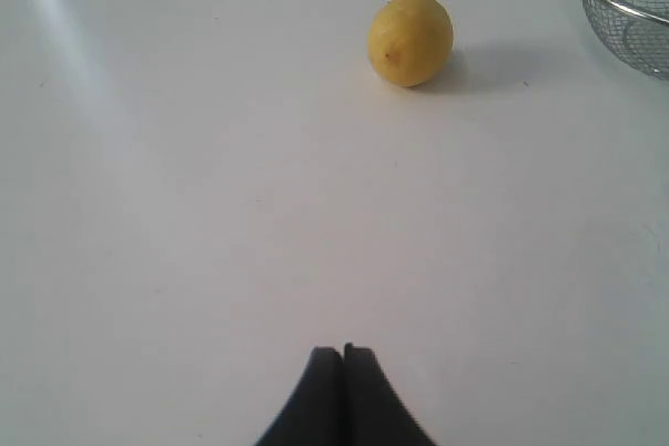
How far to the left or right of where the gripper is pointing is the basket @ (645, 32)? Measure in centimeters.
My estimate is 19.6 centimeters right.
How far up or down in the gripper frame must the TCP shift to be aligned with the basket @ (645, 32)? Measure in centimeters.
You'd move 7.3 centimeters up.
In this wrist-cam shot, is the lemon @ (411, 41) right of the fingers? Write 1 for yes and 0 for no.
1
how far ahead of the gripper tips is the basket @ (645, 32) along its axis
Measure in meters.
About 0.275 meters.
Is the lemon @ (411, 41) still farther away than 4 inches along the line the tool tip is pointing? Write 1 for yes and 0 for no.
1
